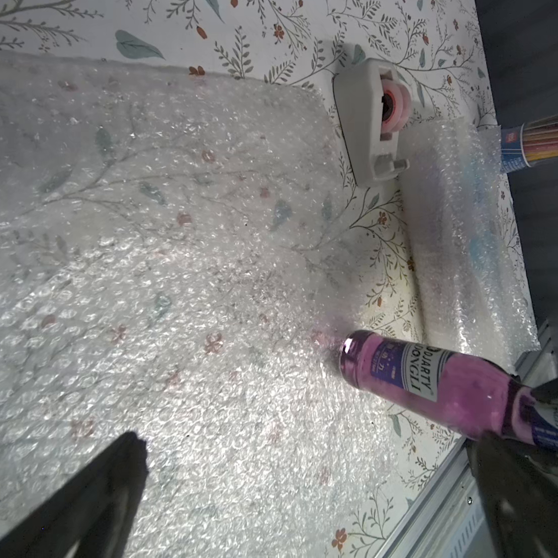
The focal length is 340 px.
Should the bubble wrap located at (120, 196) go down or up in the frame in order to reach the purple wine bottle? -> down
Which horizontal direction, as seen in the wrist camera image, should the purple wine bottle be moved so it's aligned with the gripper? -> left
is the claw on the left of the bubble wrap located at (120, 196)? Answer yes or no. -> No.
